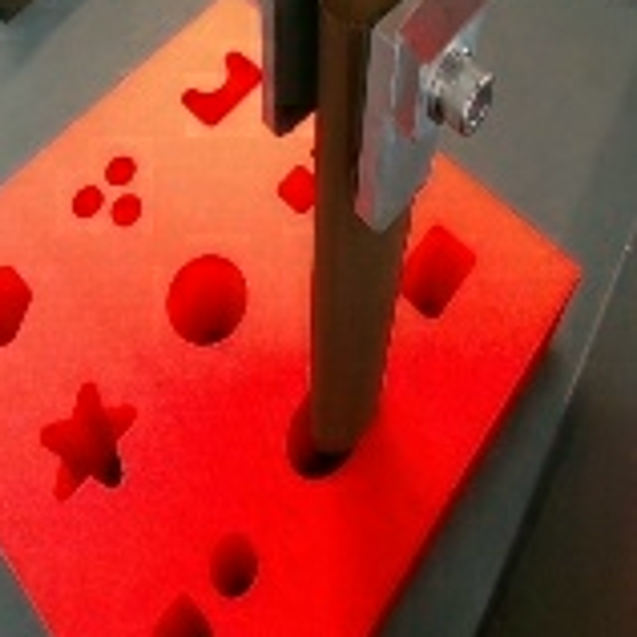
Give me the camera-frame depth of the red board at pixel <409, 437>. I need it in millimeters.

Roughly 252 millimeters.

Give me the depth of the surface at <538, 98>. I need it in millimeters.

Roughly 400 millimeters.

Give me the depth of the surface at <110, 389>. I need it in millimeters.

Roughly 258 millimeters.

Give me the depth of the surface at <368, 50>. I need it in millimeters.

Roughly 120 millimeters.

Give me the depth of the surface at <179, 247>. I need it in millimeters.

Roughly 287 millimeters.

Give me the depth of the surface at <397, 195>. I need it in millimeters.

Roughly 132 millimeters.

